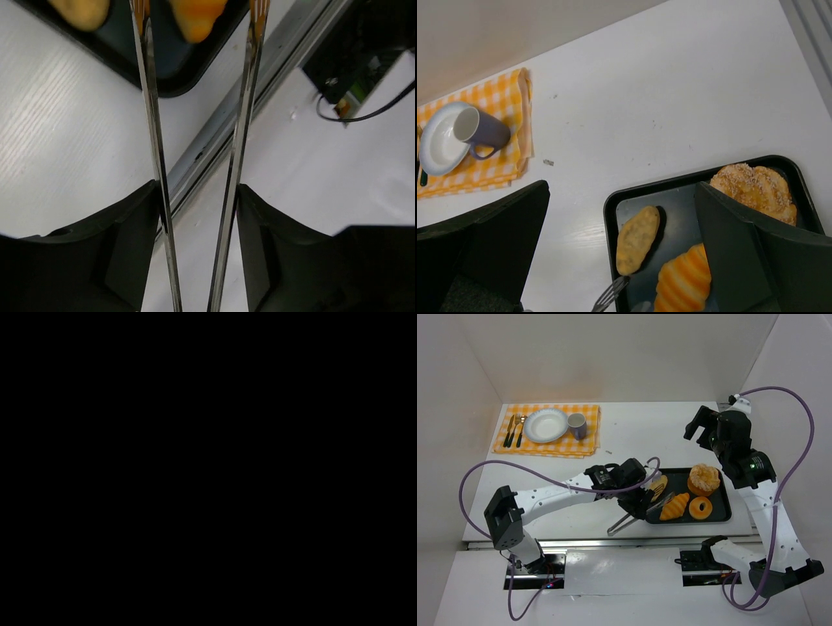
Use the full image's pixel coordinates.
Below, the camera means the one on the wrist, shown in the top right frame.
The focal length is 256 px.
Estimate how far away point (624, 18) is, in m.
0.616
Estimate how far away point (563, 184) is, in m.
0.561
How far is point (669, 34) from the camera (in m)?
0.564
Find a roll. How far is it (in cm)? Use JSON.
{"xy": [637, 239], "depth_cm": 43.7}
